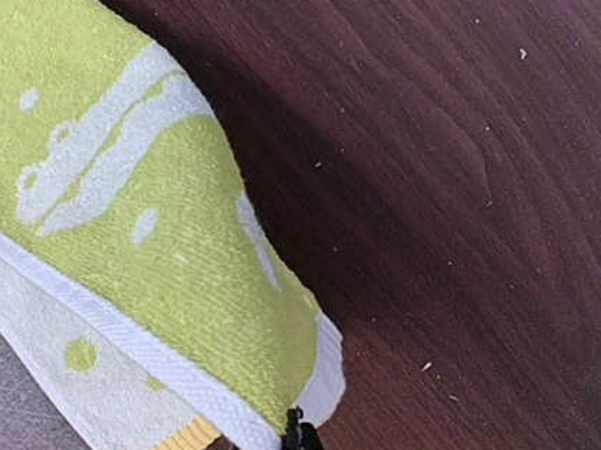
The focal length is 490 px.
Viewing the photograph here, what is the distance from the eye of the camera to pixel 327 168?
215 mm

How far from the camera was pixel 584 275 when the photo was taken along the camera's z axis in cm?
24.0

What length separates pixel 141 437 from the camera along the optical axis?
190mm

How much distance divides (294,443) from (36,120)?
157mm

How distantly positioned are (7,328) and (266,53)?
17.0 centimetres

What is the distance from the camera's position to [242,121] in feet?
0.69

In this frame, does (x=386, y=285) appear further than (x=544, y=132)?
No

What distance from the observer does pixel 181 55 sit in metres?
0.20

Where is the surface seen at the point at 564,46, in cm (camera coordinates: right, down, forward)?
(15.9, -10.2, 24.7)

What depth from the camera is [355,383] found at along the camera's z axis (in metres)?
0.21

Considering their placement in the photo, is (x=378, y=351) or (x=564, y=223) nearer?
(x=378, y=351)

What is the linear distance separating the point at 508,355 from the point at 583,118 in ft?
0.46

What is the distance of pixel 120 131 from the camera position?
165mm

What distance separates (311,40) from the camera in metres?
0.22

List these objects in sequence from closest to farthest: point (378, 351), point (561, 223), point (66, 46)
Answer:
point (66, 46)
point (378, 351)
point (561, 223)

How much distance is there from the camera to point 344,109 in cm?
21.8

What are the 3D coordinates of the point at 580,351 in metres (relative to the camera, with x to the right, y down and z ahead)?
(0.156, 0.073, 0.237)

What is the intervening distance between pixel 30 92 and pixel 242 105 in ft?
0.30

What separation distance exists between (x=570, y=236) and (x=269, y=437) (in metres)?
0.22

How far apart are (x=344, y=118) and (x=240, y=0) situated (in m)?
0.07

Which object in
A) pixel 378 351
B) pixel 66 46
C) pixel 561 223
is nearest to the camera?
pixel 66 46

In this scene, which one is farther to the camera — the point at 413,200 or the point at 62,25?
the point at 413,200

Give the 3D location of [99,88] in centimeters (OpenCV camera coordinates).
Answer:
(-7.7, -5.2, 17.2)
